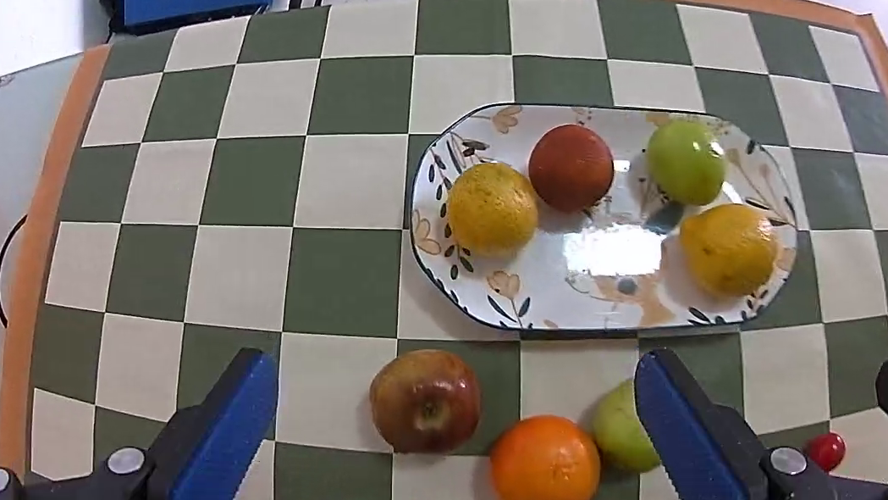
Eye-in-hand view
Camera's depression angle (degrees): 73°
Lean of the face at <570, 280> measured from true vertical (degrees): 84°
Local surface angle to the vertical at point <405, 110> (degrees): 90°
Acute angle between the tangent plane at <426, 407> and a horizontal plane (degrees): 9°
